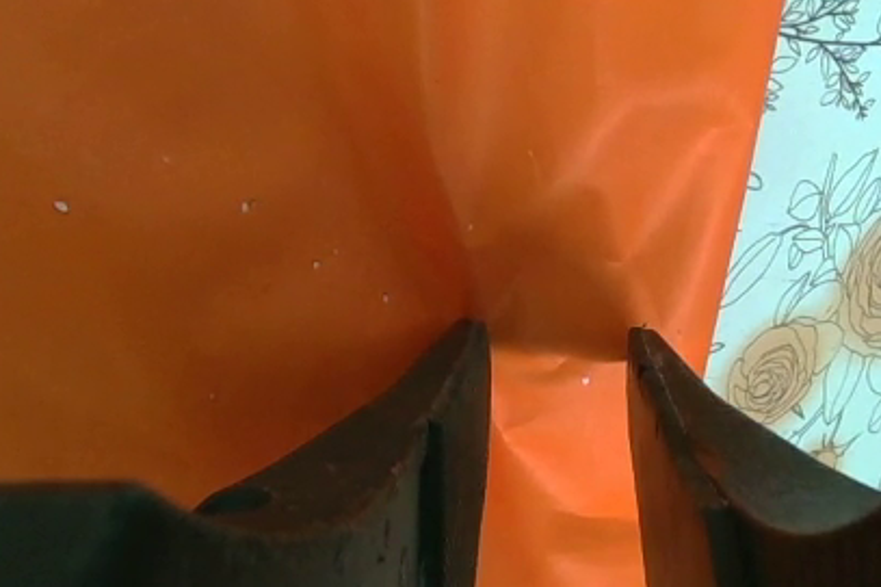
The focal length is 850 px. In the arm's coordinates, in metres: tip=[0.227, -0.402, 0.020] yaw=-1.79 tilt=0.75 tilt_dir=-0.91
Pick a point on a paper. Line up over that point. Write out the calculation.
Paper: pixel (189, 37)
Spot straight below the gripper: (541, 329)
Gap right in the picture: about -0.053 m
Gap up in the picture: about 0.055 m
Picture right, in the arm's axes = (cos(yaw), sin(yaw)) = (cos(-1.79), sin(-1.79)) = (-0.217, -0.976)
Picture up, in the arm's axes = (-sin(yaw), cos(yaw)) = (0.976, -0.217)
Move = gap right * picture right + gap up * picture up = -0.053 * (-0.217, -0.976) + 0.055 * (0.976, -0.217) = (0.065, 0.040) m
New position = tip + move = (0.227, -0.402) + (0.065, 0.040) = (0.292, -0.362) m
Length of the move = sqrt(0.065^2 + 0.040^2) = 0.076 m
Lined up to begin with (within 0.02 m)? 0.076 >= 0.02, so no
